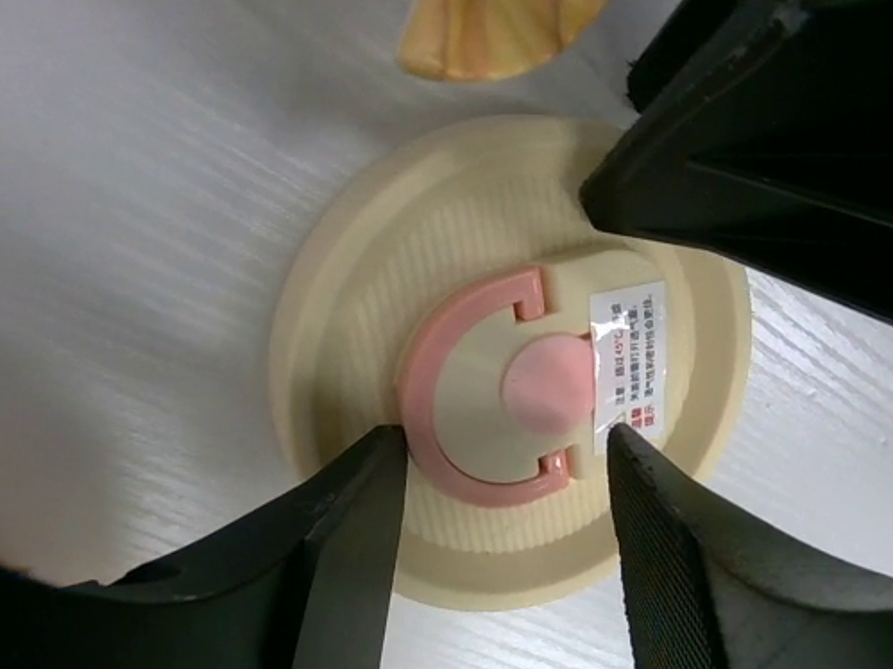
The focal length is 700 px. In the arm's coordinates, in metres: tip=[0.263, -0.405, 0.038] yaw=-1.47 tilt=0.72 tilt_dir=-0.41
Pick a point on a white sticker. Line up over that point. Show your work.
White sticker: pixel (627, 315)
Where the gripper would land: (480, 423)
Offset right in the image ≈ 0.036 m
Offset up in the image ≈ 0.022 m
Image right, in the arm's axes = (cos(yaw), sin(yaw)) = (cos(-1.47), sin(-1.47)) = (0.101, -0.995)
Image up, in the arm's axes = (-sin(yaw), cos(yaw)) = (0.995, 0.101)
Move = offset right × image right + offset up × image up = 0.036 × (0.101, -0.995) + 0.022 × (0.995, 0.101) = (0.026, -0.034) m
Goal = tip + move = (0.263, -0.405) + (0.026, -0.034) = (0.289, -0.439) m
Length of the move = √(0.026² + (-0.034)²) = 0.043 m
Lined up already (within 0.02 m)? 0.043 ≥ 0.02, so no
